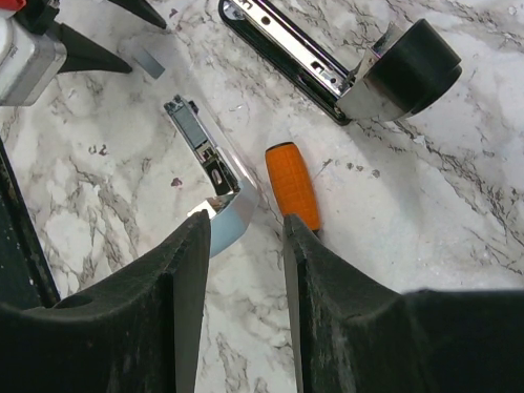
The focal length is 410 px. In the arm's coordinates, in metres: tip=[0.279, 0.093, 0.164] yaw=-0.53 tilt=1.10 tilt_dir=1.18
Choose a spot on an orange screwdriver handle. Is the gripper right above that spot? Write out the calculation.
Orange screwdriver handle: pixel (289, 174)
Spot straight below the gripper: (312, 240)
Offset right in the picture ≈ -0.009 m
Offset up in the picture ≈ 0.043 m
Picture right, in the arm's axes = (cos(yaw), sin(yaw)) = (cos(-0.53), sin(-0.53)) = (0.863, -0.506)
Picture up, in the arm's axes = (-sin(yaw), cos(yaw)) = (0.506, 0.863)
Move = offset right * picture right + offset up * picture up = -0.009 * (0.863, -0.506) + 0.043 * (0.506, 0.863) = (0.014, 0.042) m
New position = tip + move = (0.279, 0.093) + (0.014, 0.042) = (0.293, 0.135) m
Length of the move = sqrt(0.014^2 + 0.042^2) = 0.044 m
Lined up (within 0.02 m)? 0.044 >= 0.02, so no
